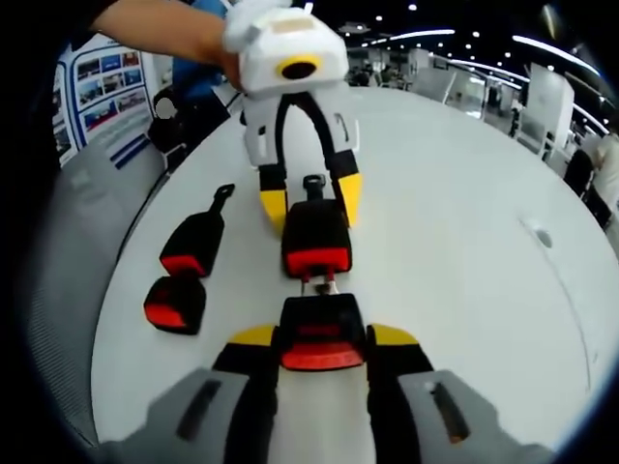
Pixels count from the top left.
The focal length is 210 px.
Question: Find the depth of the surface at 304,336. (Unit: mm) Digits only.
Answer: 96

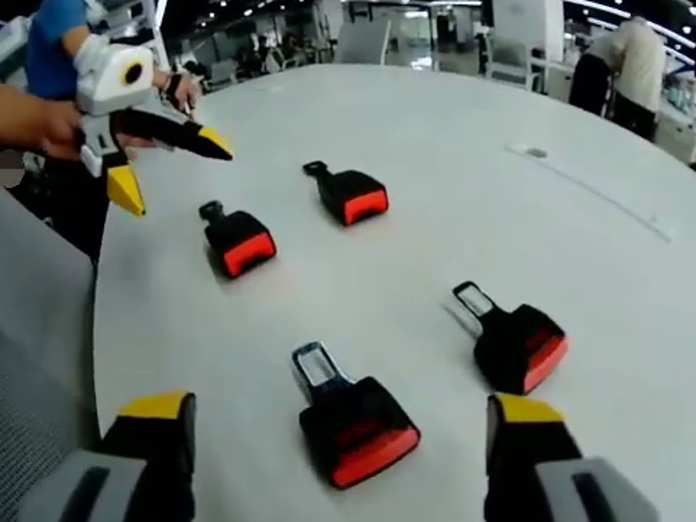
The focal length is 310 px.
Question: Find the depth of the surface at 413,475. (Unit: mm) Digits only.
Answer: 126

